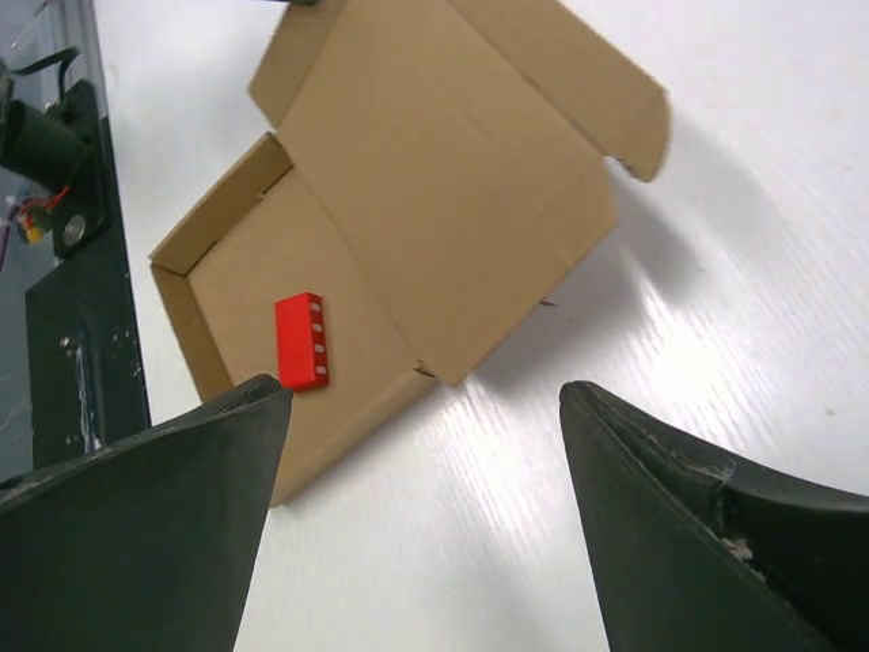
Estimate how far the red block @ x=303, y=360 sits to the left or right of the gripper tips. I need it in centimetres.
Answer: 7.6 left
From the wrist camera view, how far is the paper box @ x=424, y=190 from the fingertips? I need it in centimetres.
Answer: 14.1
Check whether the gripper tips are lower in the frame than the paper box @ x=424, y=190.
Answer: yes
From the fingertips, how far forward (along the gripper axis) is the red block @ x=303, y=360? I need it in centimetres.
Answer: 11.0
